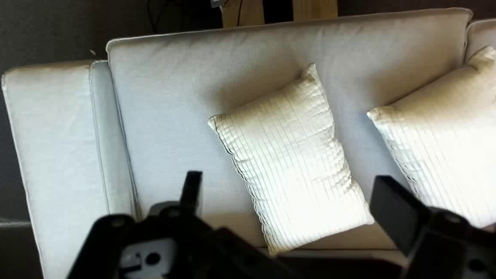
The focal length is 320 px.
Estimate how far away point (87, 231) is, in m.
0.862
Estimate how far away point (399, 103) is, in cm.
73.1
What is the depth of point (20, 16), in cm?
129.2
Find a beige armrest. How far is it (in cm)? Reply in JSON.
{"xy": [60, 142], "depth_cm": 80.4}
